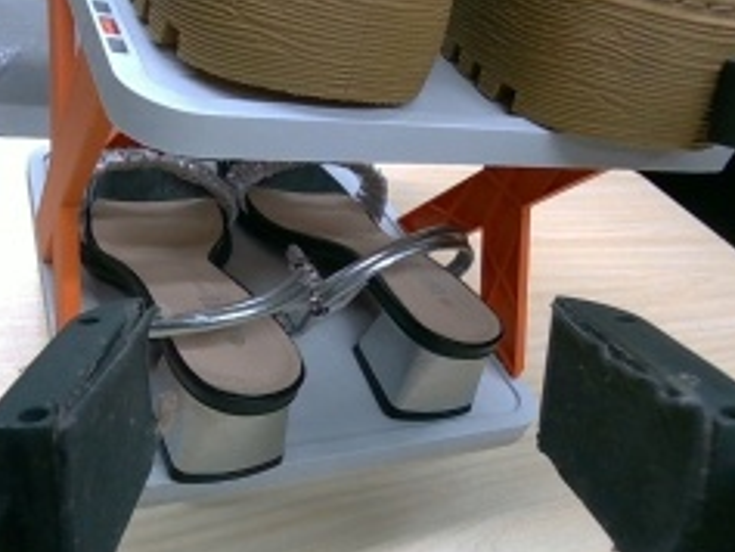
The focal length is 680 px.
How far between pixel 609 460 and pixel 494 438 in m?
0.269

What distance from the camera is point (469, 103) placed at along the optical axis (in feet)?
0.714

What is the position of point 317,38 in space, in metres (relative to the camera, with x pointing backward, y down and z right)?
(-0.168, -0.059, -0.013)

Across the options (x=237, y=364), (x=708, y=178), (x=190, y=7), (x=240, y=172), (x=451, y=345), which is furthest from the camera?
(x=708, y=178)

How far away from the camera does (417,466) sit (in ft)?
1.080

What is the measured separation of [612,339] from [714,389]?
0.016 meters

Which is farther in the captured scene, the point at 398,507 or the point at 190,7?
the point at 398,507

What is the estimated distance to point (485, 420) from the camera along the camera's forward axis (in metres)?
0.349

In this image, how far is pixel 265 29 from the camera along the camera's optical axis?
0.165 m

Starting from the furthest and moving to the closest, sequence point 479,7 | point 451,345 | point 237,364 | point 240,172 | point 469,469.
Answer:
1. point 240,172
2. point 469,469
3. point 451,345
4. point 237,364
5. point 479,7

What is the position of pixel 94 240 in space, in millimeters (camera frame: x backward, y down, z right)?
(-325, -18, -137)

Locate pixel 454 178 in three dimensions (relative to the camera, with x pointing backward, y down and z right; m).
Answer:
(-0.597, -0.084, 0.073)

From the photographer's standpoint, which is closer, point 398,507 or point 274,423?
point 274,423

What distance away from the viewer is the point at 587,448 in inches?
3.68

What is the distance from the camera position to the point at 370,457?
31.0cm

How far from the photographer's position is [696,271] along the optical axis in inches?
23.23

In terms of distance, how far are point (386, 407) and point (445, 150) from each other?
162 mm

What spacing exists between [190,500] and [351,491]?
7.4cm

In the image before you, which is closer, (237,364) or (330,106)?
(330,106)

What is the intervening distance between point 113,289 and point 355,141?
0.596 ft

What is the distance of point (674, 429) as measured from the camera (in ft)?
0.252

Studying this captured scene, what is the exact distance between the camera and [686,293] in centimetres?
55.6

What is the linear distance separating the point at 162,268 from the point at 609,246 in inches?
15.61
